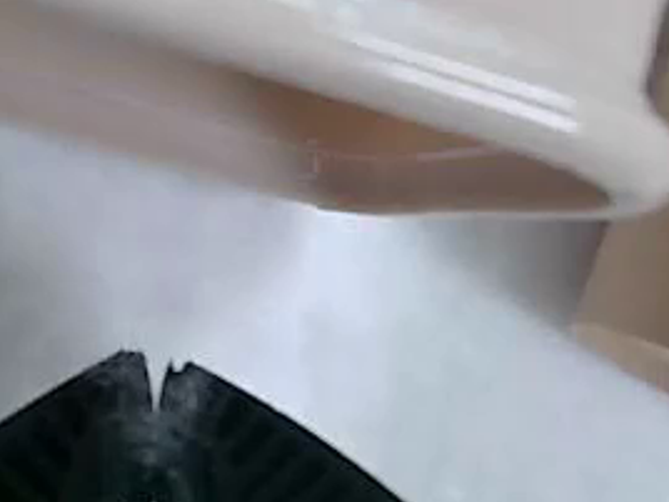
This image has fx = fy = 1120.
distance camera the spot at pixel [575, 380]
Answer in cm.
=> 20.3 centimeters
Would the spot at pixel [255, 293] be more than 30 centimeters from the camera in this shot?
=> no
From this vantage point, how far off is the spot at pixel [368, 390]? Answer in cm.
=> 19.0 centimeters
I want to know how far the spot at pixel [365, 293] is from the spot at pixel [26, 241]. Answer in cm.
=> 5.7 centimeters
